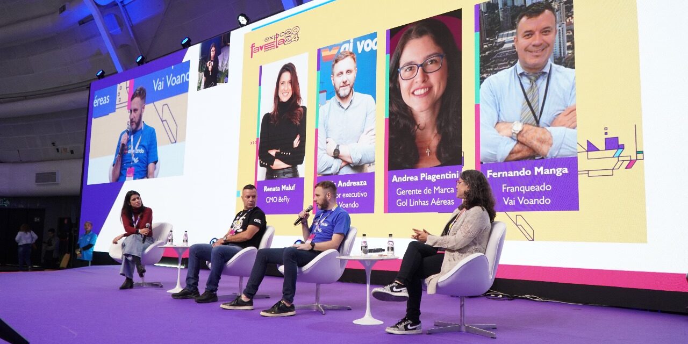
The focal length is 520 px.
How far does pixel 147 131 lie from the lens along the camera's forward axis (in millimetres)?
9195

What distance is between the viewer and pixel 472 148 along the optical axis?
520 centimetres

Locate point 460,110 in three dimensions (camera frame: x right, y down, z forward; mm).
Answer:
(1200, -629, 5355)

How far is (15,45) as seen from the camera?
14.5 metres

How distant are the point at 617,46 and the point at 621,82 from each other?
0.32 metres

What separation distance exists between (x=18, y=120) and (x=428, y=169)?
14068mm

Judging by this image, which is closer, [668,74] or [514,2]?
[668,74]

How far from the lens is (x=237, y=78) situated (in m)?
7.74

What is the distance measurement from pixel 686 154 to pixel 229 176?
5.63 m

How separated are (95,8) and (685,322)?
1182cm

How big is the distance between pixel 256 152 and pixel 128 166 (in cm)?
350

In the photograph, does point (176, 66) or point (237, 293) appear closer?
point (237, 293)

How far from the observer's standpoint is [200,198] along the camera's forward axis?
7.98 meters

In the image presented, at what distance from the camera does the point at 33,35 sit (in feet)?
44.0

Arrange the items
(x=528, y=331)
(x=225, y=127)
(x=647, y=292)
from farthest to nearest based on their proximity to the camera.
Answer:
(x=225, y=127) > (x=647, y=292) > (x=528, y=331)

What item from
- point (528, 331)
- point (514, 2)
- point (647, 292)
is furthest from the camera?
point (514, 2)

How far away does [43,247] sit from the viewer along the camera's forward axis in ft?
48.9

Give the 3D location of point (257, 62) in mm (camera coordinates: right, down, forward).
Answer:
(-1256, -1582, 7512)

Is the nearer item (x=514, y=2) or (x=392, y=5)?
(x=514, y=2)

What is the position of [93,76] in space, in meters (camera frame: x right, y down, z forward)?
(-6.42, -2.44, 13.29)

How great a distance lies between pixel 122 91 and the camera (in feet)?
32.7

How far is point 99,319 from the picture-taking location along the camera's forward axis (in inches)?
138

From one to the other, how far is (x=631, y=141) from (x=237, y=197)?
16.6ft
